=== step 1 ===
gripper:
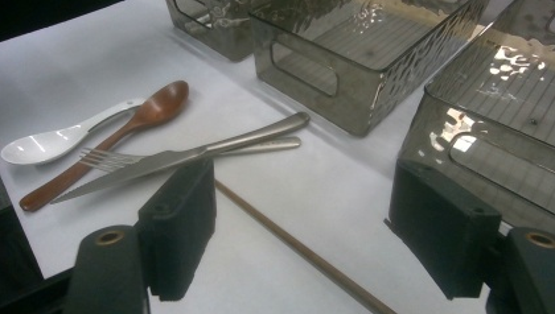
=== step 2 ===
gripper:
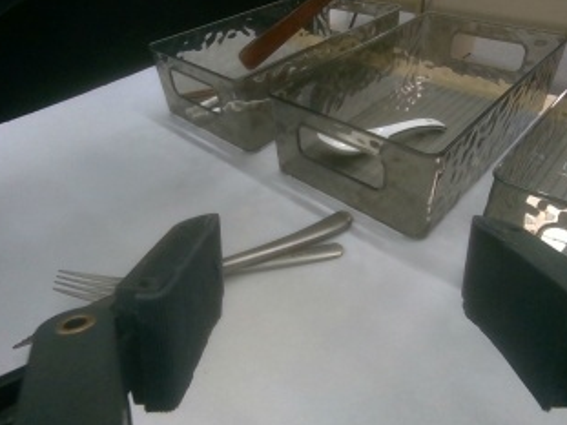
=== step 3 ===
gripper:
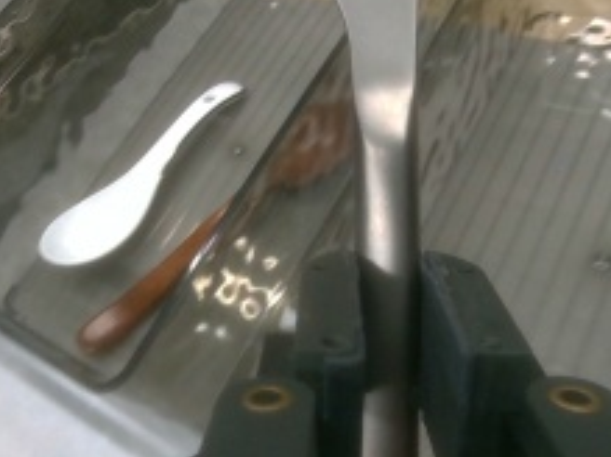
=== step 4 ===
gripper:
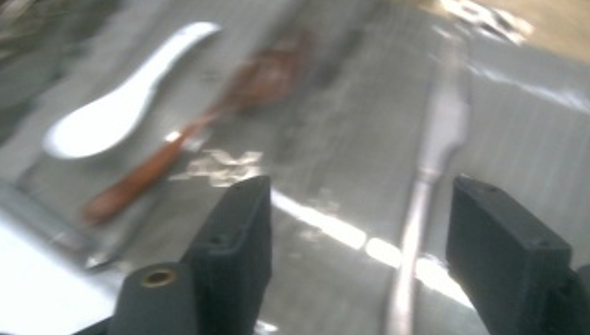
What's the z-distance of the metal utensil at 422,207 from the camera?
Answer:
Somewhere near 21.8 cm.
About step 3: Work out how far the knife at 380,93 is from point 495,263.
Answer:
~17.4 cm
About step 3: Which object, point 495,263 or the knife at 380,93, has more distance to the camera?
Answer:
Point 495,263 is further away.
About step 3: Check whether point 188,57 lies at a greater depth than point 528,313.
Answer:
Yes.
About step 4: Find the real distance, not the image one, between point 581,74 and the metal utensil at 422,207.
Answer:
Somewhere around 13.2 cm.
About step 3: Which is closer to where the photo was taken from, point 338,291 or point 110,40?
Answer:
Point 338,291, I think.
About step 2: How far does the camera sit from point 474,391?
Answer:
20.5 cm, roughly.
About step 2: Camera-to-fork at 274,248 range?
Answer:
28.3 cm or so.
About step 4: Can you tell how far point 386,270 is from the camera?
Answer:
Looks like 20.8 cm.
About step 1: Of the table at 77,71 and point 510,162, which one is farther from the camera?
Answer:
The table at 77,71.
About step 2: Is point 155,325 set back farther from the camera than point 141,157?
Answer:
No.
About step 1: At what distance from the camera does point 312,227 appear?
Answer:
Looks like 22.1 cm.
